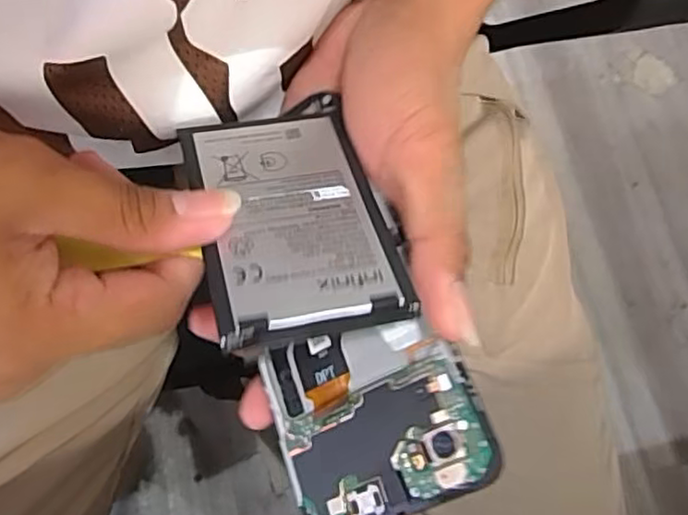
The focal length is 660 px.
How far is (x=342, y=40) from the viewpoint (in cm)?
27.2

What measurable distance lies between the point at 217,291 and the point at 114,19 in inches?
3.64

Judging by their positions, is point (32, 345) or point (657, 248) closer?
point (32, 345)

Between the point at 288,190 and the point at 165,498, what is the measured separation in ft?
2.428

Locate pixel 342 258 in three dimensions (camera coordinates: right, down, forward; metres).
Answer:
(-0.001, 0.000, 0.221)

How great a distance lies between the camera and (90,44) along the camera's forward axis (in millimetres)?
202

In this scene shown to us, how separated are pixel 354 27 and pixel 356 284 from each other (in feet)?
0.379

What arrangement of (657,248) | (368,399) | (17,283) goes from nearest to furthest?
(17,283), (368,399), (657,248)

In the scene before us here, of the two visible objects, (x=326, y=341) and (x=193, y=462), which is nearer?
(x=326, y=341)

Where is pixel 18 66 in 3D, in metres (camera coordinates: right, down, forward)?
(-0.106, -0.062, 0.204)

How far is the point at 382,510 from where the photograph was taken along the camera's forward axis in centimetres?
22.3

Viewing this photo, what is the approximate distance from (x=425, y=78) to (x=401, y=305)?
0.084m

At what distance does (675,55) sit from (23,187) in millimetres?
1136

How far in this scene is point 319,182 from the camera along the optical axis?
0.789 ft

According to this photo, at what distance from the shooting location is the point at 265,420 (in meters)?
0.258

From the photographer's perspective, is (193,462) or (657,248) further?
(657,248)

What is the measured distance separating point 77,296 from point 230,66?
0.114m

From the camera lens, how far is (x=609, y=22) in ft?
1.256

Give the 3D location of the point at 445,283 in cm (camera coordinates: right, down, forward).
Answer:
(3.3, 0.8, 22.1)

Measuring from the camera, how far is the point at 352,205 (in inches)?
9.26

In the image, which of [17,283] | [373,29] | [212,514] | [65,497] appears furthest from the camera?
[212,514]

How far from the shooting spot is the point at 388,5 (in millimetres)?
262

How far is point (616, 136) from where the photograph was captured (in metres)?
1.054
